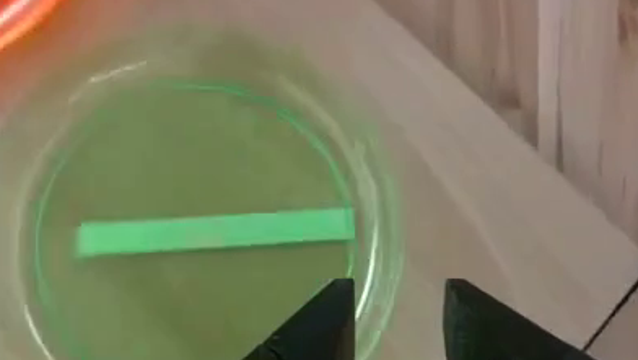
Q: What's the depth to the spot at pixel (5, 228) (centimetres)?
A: 21 centimeters
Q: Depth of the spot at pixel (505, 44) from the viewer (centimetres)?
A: 27 centimeters
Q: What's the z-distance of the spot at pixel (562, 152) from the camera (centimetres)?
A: 26 centimeters
